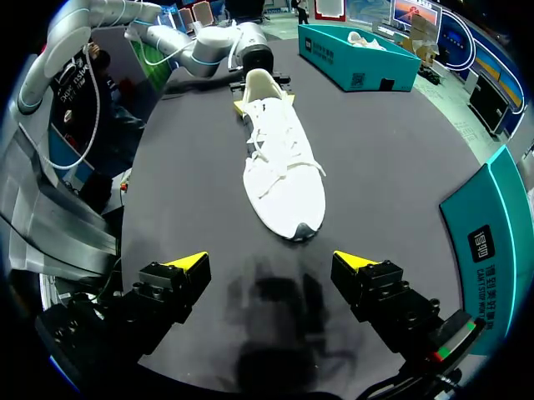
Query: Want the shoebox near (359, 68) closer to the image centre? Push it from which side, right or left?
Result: right
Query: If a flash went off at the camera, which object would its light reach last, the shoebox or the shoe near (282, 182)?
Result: the shoebox
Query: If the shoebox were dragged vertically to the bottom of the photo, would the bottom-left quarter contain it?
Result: no
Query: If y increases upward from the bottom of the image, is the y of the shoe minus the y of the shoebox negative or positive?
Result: negative
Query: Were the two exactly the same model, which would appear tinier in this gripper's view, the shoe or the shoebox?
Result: the shoebox
